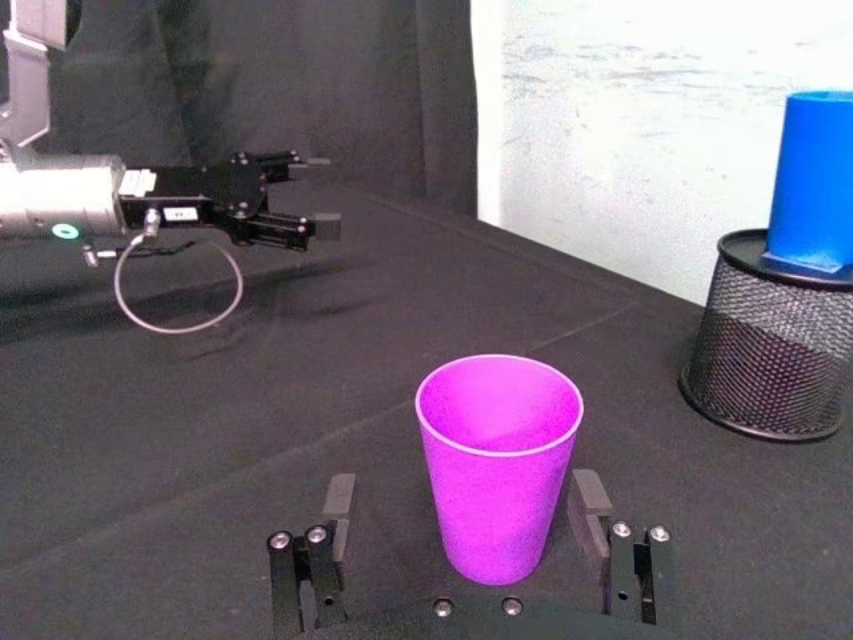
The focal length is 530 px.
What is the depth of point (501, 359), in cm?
23.2
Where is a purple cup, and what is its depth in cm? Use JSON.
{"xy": [500, 460], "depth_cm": 17.4}
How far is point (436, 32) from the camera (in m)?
0.928
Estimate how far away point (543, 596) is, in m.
0.216
